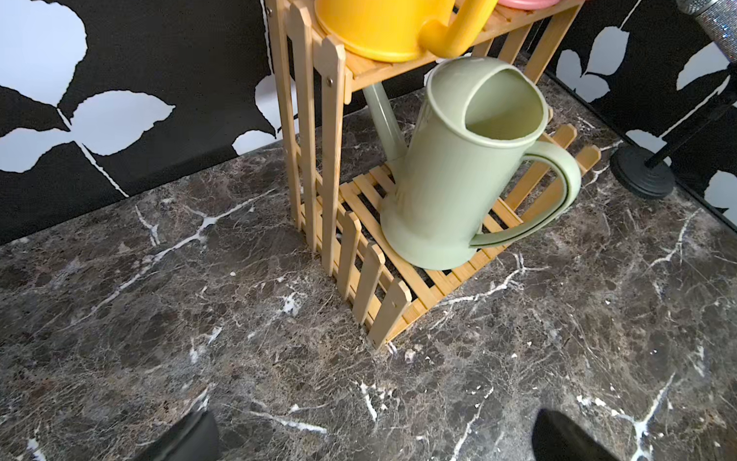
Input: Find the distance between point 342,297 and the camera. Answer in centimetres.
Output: It's about 43 cm away.
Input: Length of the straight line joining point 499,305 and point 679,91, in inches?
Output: It comes to 23 in.
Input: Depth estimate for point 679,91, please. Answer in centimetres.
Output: I'd estimate 64 cm.
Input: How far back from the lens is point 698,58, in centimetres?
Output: Close to 60 cm.
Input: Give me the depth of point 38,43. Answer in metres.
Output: 0.31 m.
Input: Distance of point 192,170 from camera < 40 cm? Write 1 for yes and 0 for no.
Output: 0
